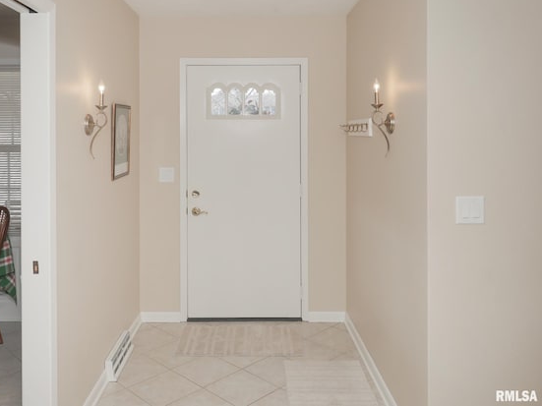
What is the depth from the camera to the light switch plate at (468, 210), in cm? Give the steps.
Opposite edges: (455, 210), (484, 210)
Actual span across the view ≈ 12.7 cm
Apparent span = 484 - 455 = 29 px
Focal length ≈ 540 px
Distance from the camera = focal length × actual span / apparent span = 540 × 12.7 / 29 = 236.5 cm
